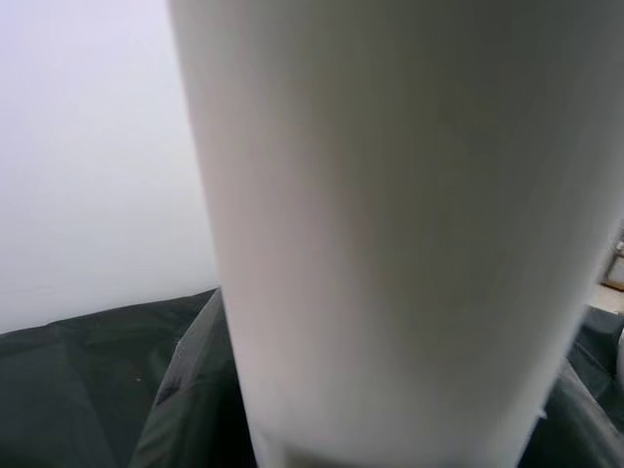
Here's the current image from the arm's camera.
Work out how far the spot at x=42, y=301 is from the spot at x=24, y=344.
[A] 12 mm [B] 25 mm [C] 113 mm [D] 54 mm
D
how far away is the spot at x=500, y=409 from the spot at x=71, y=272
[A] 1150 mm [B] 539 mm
B
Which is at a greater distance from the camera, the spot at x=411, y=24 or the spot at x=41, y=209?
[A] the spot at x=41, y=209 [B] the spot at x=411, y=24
A
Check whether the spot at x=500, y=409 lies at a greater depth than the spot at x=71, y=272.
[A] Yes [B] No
B
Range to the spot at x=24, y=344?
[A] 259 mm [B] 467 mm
B
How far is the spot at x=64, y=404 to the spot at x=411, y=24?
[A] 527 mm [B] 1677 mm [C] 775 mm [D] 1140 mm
A
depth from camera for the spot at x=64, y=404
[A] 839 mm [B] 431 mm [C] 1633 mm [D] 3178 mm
B
